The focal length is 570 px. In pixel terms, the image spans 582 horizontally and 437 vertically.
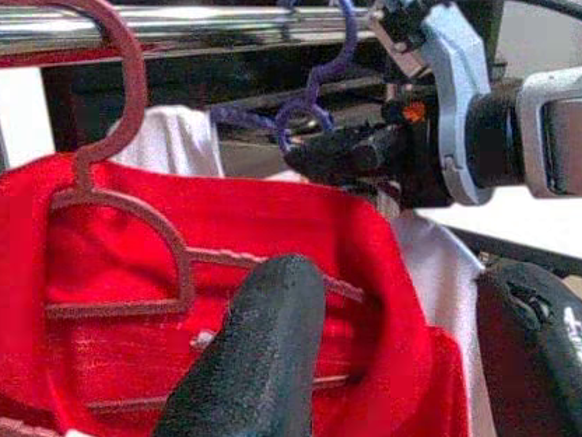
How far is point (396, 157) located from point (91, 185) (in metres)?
0.136

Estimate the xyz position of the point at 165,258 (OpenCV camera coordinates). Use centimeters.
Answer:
(-5.4, 1.8, 25.2)

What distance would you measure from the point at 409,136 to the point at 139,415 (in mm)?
173

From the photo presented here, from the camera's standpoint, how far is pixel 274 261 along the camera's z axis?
0.306 ft

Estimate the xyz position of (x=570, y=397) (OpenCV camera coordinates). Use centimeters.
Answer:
(3.2, 2.0, 6.1)

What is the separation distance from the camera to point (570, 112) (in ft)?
0.746

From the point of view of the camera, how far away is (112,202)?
0.230m

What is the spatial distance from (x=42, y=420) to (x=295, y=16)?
0.226 m

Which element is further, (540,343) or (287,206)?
(287,206)

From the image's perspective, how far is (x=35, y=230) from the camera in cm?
21.6

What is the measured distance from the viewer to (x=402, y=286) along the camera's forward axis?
24.8 cm

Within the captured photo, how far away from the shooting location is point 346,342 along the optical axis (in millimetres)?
255

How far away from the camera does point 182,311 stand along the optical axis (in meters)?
0.246

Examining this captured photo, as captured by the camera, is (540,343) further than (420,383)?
No

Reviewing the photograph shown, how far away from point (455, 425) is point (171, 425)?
250mm

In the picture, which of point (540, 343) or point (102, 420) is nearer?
point (540, 343)

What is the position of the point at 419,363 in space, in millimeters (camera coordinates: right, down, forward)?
(56, 64, 245)

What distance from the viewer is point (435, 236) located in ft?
0.996

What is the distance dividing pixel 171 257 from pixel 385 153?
0.107 m

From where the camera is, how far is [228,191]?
269 millimetres

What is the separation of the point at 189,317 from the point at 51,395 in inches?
2.40
